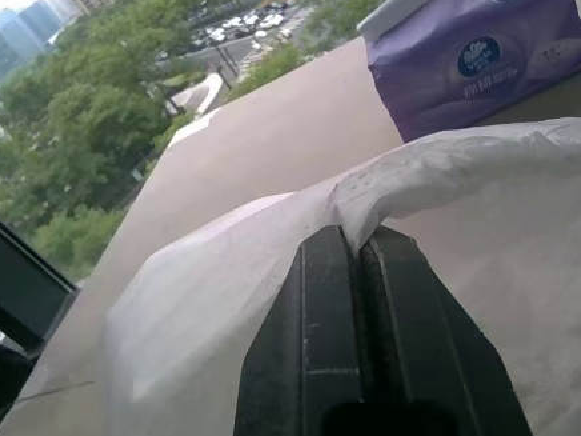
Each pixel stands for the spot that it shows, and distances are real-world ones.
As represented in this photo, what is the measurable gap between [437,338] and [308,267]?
2.2cm

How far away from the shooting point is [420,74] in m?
0.312

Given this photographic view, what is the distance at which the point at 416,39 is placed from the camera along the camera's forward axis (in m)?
0.319

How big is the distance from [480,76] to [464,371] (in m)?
0.287

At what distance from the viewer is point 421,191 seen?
96 millimetres

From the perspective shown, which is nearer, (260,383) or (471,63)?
(260,383)

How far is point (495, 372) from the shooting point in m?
0.063

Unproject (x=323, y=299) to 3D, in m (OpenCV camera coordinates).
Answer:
(0.004, 0.011, 0.071)

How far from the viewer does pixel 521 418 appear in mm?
59

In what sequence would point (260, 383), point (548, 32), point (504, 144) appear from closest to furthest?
point (260, 383), point (504, 144), point (548, 32)

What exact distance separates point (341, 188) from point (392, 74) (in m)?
0.236

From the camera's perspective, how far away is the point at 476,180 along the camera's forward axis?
0.328ft

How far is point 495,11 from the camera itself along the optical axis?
296mm

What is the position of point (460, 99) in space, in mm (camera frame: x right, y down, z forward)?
(105, -73, 320)

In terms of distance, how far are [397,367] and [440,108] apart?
11.34 inches

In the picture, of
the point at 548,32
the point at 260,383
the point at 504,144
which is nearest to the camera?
the point at 260,383

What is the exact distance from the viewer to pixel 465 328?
0.220 ft

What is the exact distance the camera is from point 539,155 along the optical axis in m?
0.100

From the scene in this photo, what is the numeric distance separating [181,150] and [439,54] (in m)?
0.431

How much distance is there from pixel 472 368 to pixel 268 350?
0.082 ft

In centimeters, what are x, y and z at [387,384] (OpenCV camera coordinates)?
(1.2, 2.0, 6.3)

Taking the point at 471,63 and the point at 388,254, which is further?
the point at 471,63
